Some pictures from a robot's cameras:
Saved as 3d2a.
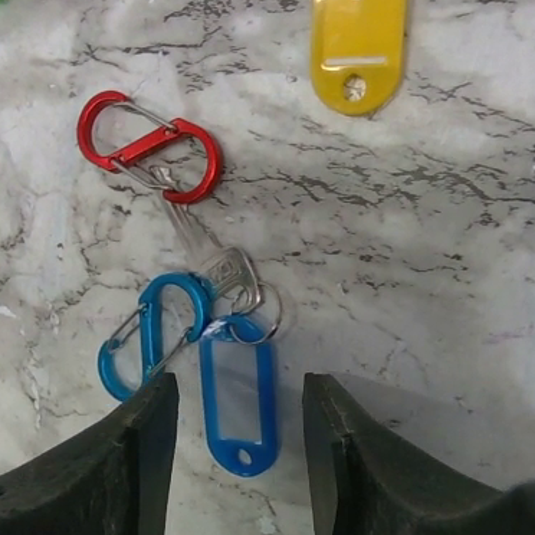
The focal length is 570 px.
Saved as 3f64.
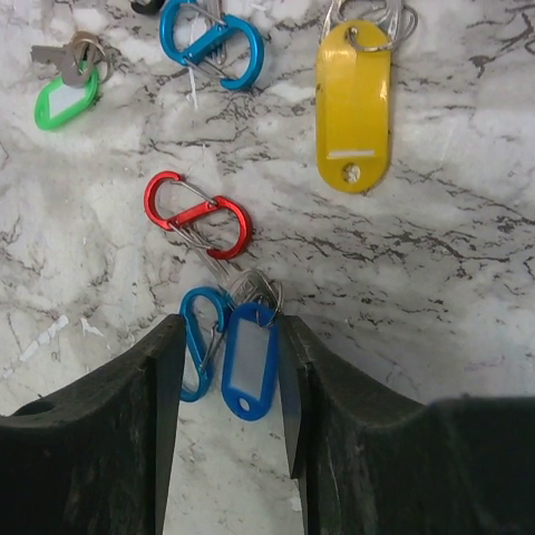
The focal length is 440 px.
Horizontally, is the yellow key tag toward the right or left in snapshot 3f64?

right

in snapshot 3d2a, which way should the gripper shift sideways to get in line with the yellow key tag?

right

